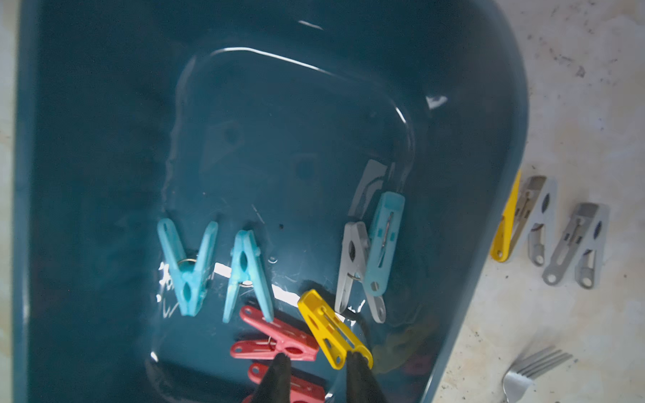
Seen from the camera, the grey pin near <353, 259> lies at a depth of 14.5 cm.
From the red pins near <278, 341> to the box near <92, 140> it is 13.4 cm.
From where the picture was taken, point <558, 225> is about 16.3 cm away.
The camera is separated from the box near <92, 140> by 9.1 cm.
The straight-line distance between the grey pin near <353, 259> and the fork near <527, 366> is 16.5 cm.
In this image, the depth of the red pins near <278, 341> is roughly 15.1 cm.
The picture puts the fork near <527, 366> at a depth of 17.9 cm.
